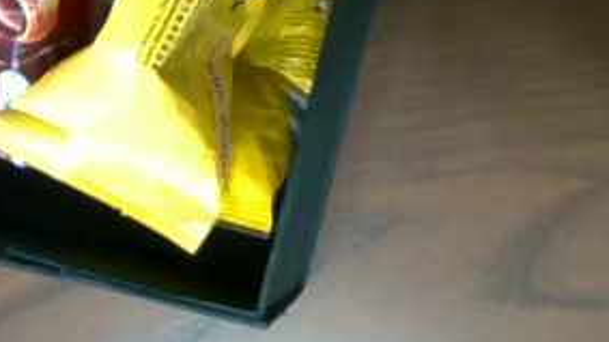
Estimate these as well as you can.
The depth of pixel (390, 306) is 278 millimetres.
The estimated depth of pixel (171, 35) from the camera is 184 millimetres.
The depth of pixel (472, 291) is 274 millimetres.
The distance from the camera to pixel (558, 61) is 274 millimetres.
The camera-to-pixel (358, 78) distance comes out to 283 millimetres.
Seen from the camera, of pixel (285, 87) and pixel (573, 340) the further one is pixel (573, 340).
